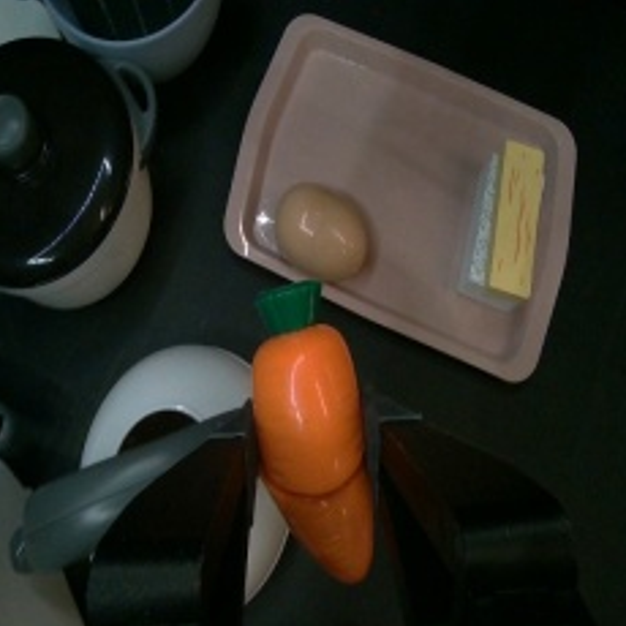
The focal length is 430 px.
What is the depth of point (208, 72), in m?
0.317
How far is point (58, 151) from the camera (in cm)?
21.7
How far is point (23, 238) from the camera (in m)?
0.212
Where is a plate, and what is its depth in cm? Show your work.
Location: (409, 164)
Edge pixels: (246, 125), (565, 264)
Size in pixels = √((565 − 246)² + (264 − 125)²) = 348 px
Physical size ≈ 23.3 cm
Depth = focal length × physical size / size in pixels = 430 × 23.3 / 348 = 28.8 cm
